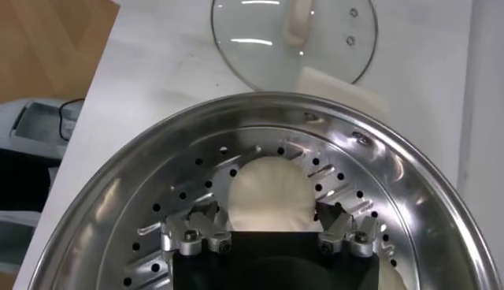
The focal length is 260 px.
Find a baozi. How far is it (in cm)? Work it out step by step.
Position in the image: (268, 193)
Endpoints: (227, 193), (315, 193)
Apparent span = 315 − 227 = 88 px
Real span ≈ 8.1 cm
Depth = focal length × real span ÷ apparent span = 260 × 8.1 ÷ 88 = 23.9 cm
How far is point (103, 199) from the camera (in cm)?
17.9
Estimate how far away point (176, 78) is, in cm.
40.6
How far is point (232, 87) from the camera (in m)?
0.410
